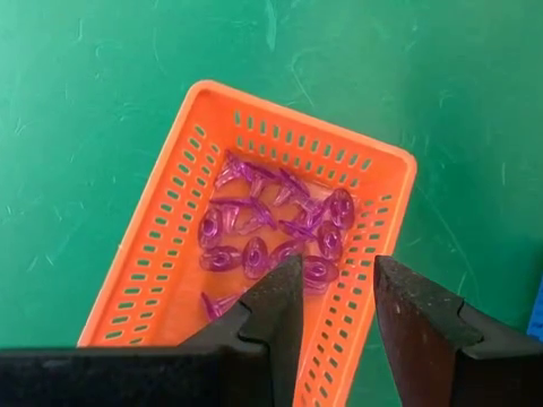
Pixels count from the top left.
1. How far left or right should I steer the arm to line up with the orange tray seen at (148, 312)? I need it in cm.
9.4 centimetres to the left
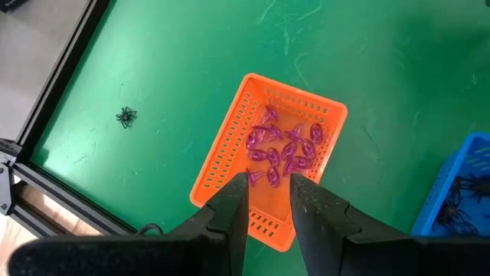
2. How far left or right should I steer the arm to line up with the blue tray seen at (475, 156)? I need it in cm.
20.4 centimetres to the right
